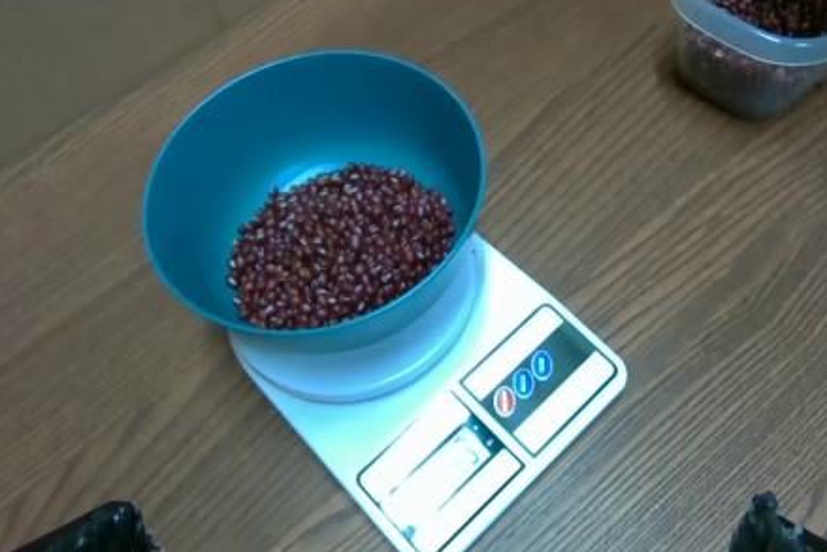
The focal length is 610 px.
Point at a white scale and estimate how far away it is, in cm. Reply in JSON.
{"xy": [437, 413], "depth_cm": 32.0}
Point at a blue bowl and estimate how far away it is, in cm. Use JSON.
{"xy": [328, 110], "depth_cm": 35.2}
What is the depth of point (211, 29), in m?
0.50
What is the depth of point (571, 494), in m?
0.32
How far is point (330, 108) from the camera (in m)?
0.35
